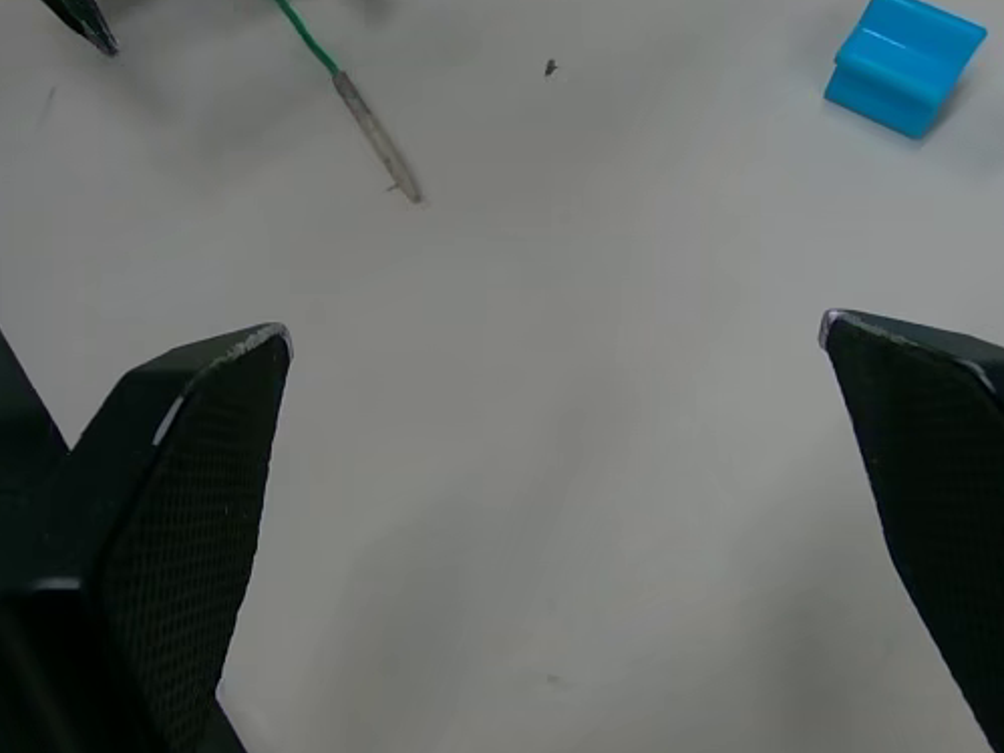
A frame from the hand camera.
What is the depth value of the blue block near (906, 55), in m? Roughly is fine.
The depth is 0.22 metres.
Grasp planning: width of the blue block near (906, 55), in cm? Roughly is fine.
Probably around 3 centimetres.
